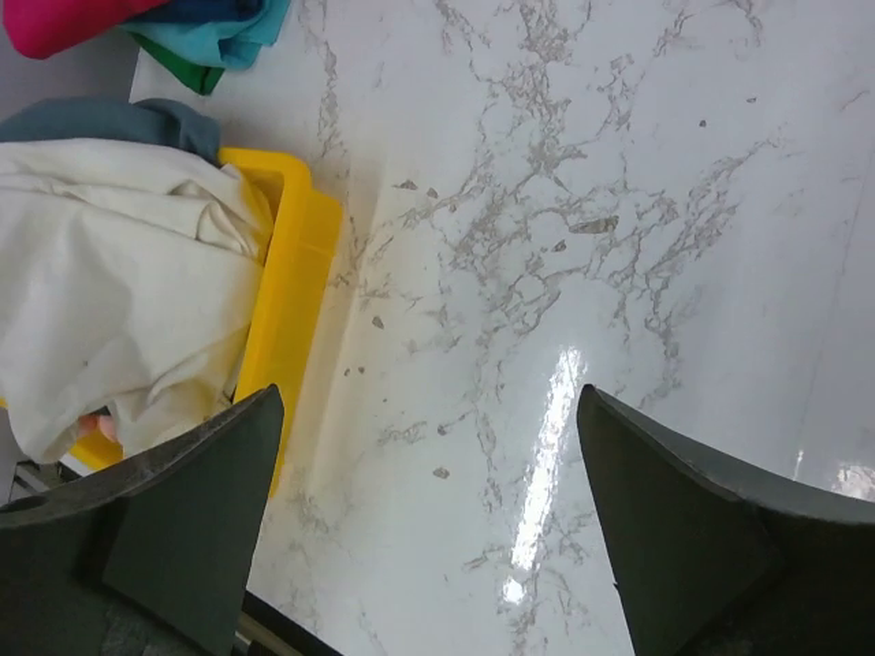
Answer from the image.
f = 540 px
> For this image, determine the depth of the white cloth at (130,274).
It's 34.3 centimetres away.
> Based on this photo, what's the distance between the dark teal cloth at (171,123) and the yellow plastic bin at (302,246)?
Around 13.4 centimetres.
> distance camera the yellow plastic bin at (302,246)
I'd estimate 33.2 centimetres.
